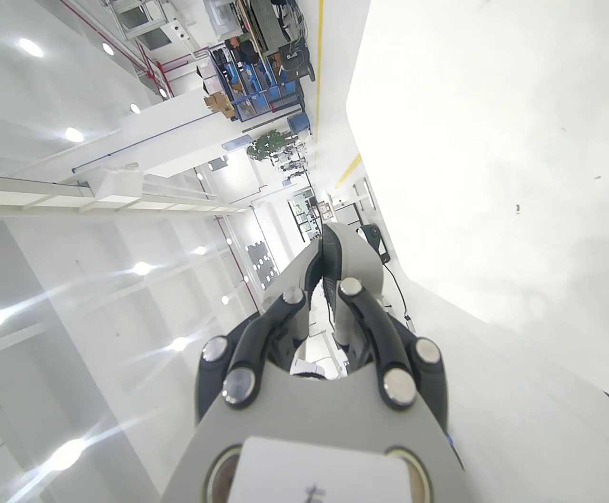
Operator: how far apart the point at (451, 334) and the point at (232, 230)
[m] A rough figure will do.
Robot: around 7.4 meters
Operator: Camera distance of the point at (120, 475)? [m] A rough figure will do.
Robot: around 3.3 meters
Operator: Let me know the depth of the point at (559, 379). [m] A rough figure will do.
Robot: around 1.1 meters
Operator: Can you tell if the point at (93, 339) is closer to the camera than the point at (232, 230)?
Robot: yep
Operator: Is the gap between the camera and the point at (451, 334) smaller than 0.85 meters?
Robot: nope
